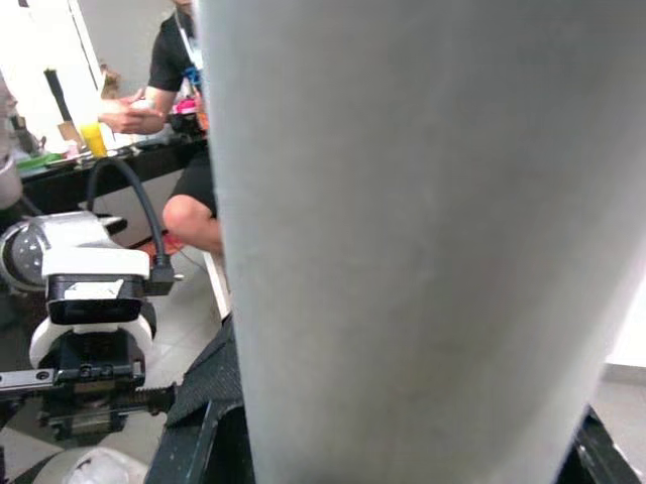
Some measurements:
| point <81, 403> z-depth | 23.9cm |
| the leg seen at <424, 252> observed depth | 4.3cm |
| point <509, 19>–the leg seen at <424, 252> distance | 2.2cm |
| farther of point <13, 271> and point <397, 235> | Point <13, 271> |
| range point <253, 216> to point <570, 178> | 3.4cm |
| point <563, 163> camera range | 3.9cm |
